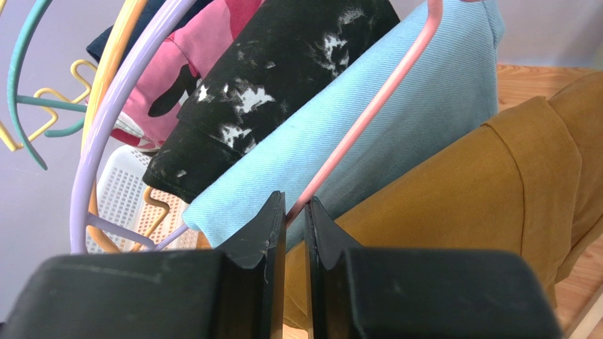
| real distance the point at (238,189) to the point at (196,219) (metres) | 0.034 |
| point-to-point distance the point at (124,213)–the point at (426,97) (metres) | 0.769 |
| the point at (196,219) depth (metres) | 0.197 |
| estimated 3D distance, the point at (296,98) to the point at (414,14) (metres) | 0.098 |
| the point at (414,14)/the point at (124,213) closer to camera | point at (414,14) |
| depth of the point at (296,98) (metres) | 0.222 |
